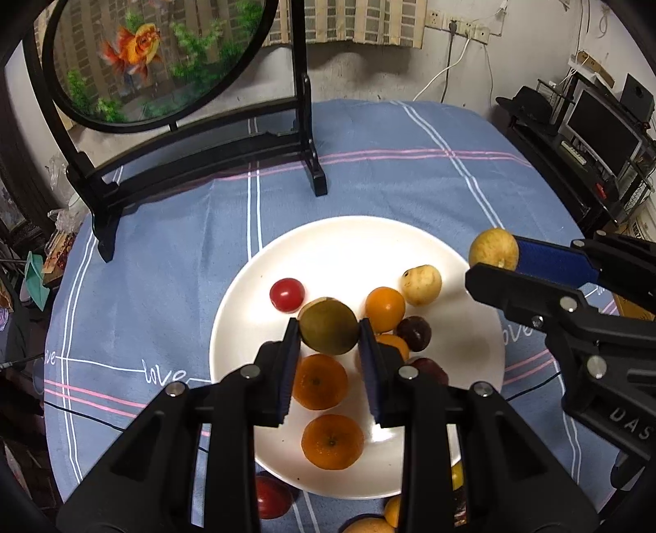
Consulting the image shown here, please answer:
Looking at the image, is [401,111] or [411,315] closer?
[411,315]

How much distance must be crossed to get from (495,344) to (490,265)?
14.7cm

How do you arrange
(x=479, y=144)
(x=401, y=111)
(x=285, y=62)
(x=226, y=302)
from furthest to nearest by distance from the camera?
(x=285, y=62) > (x=401, y=111) > (x=479, y=144) > (x=226, y=302)

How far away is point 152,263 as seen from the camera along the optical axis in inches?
10.23

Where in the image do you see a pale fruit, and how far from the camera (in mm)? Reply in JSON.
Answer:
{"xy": [421, 284], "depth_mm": 208}

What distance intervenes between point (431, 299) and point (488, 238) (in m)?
0.13

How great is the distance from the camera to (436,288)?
20.9 cm

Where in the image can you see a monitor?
[603,131]

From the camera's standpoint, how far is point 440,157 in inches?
13.45

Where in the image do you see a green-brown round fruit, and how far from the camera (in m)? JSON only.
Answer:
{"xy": [328, 325], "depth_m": 0.107}

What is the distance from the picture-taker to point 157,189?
302mm

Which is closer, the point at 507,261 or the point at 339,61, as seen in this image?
the point at 507,261

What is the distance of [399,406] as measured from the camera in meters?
0.07

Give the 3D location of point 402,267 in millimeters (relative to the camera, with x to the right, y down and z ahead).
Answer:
(74, 7, 243)

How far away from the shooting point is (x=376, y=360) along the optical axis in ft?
0.28

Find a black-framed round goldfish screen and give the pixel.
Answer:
[163,61]

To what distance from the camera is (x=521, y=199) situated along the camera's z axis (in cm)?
30.0

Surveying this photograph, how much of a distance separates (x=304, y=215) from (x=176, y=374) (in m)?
0.23

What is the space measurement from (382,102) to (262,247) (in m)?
0.40

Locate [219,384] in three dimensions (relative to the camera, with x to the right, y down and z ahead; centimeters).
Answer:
(-3.5, 4.0, 6.8)

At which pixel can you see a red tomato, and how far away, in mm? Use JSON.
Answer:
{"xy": [286, 293], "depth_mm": 211}

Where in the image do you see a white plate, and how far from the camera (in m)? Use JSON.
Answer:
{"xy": [349, 242], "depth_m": 0.250}

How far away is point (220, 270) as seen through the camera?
25.3 cm
